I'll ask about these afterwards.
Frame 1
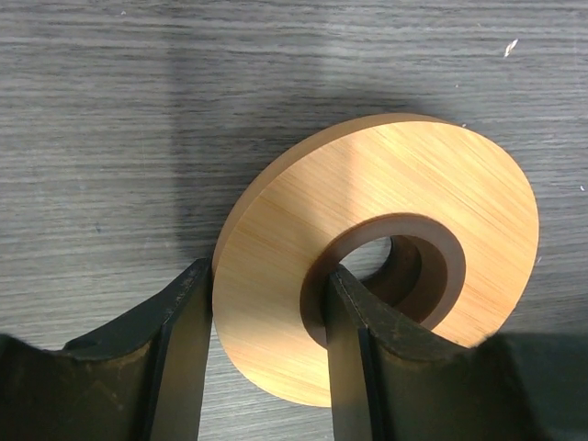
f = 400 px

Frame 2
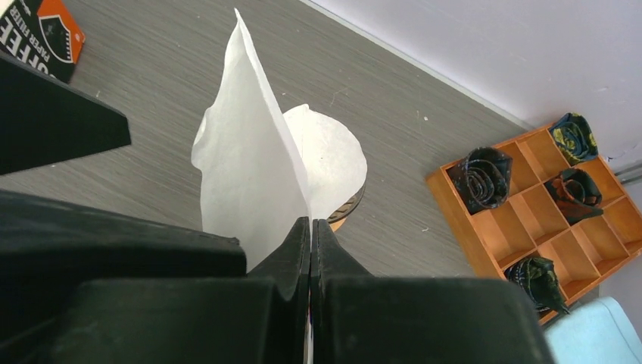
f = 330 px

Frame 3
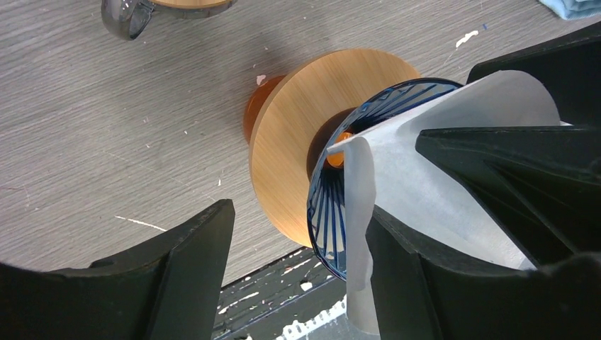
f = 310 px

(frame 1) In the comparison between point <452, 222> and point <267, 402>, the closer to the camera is point <452, 222>.
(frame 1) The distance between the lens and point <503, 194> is fourteen centimetres.
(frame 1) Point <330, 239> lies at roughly thirteen centimetres from the camera.
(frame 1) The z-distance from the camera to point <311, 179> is twelve centimetres.
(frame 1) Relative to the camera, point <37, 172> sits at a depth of twelve centimetres.
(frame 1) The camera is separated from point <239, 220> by twelve centimetres.
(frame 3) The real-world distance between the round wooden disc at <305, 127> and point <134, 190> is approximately twenty centimetres.
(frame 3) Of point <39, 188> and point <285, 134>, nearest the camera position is point <285, 134>.
